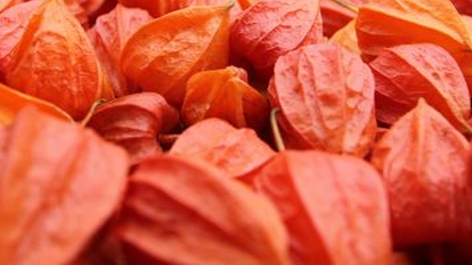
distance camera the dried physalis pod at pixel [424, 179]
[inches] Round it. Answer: Around 16 in.
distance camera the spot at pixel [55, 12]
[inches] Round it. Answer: Around 17 in.
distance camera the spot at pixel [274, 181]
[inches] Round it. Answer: Around 16 in.
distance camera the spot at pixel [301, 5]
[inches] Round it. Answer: Around 18 in.
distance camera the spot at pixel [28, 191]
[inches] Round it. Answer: Around 15 in.
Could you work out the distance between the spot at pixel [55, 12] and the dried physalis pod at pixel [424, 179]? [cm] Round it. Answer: Somewhere around 16 cm.
